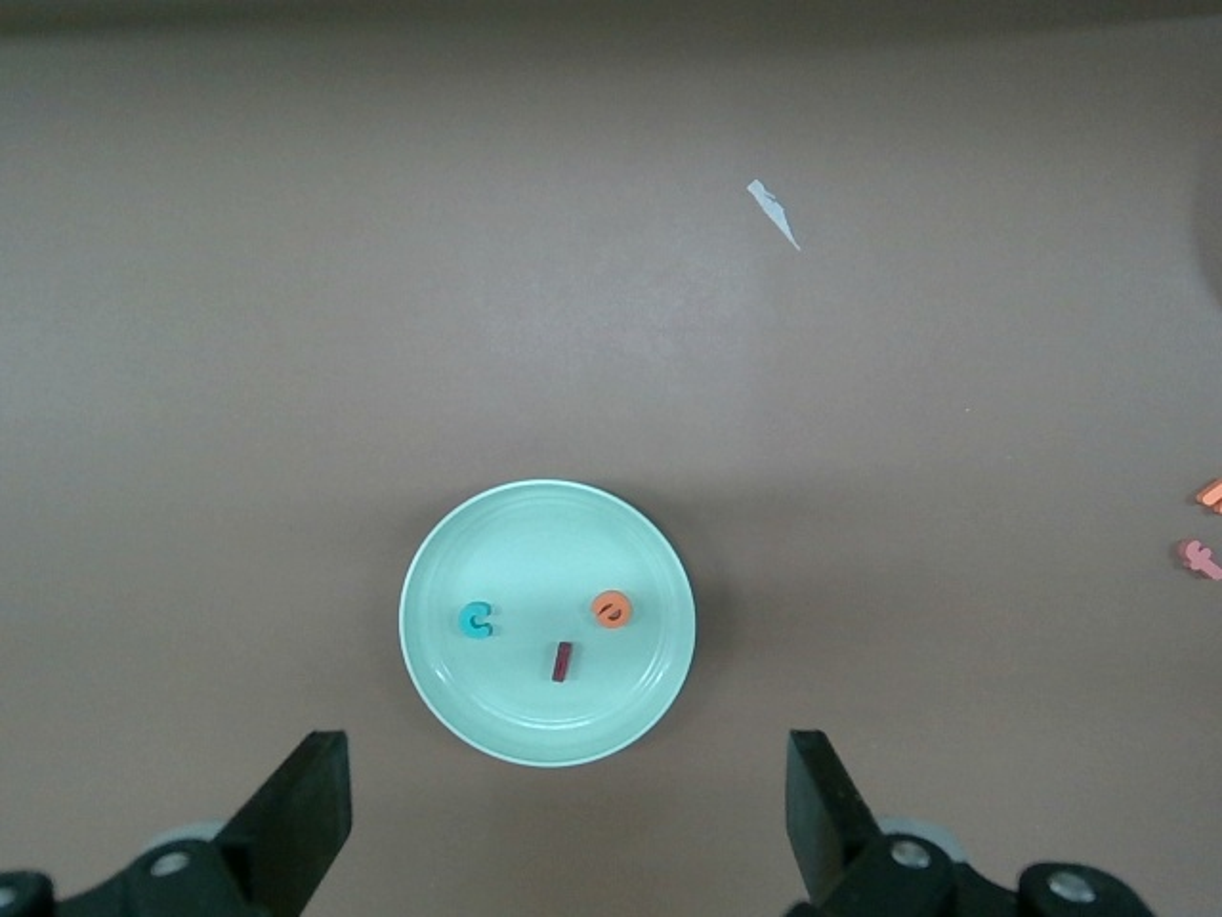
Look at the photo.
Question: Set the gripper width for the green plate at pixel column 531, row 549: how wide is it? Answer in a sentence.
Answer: The real-world width of the green plate at pixel column 531, row 549 is close to 197 millimetres.

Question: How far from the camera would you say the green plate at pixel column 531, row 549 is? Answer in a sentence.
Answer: Along the camera's viewing axis, the green plate at pixel column 531, row 549 is 509 millimetres out.

